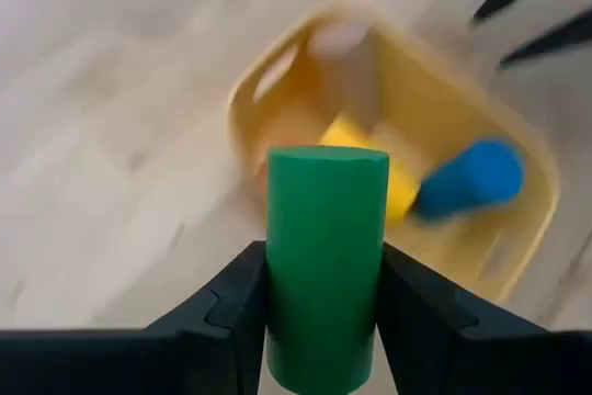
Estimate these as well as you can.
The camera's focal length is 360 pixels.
1. Sweeping across the picture rightward, which of the blue cylinder at (476, 182) or the yellow block at (342, 135) gets touched first?
The yellow block.
2. If someone behind the camera can't find the blue cylinder at (476, 182), should I say check to the left or right of the yellow block at (342, 135)?
Right.
3. Would turning the camera left reduce the error in centring the orange bin at (440, 114)?
No.
